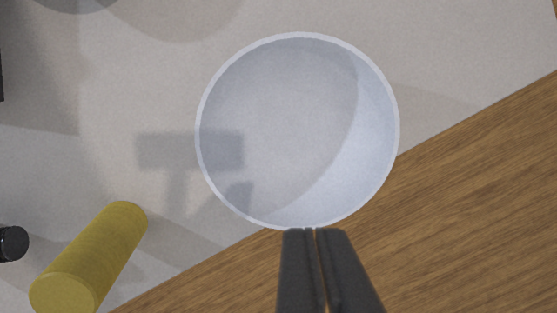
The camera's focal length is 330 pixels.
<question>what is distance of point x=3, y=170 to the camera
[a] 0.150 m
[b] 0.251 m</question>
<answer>b</answer>
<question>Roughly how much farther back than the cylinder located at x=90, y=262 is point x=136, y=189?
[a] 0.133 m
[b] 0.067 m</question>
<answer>b</answer>
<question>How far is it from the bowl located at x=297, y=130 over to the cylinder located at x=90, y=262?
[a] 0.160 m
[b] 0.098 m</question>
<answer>a</answer>
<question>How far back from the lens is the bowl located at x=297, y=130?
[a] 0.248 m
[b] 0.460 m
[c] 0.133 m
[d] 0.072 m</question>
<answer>a</answer>
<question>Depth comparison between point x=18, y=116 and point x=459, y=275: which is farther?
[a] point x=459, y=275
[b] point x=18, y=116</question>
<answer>a</answer>
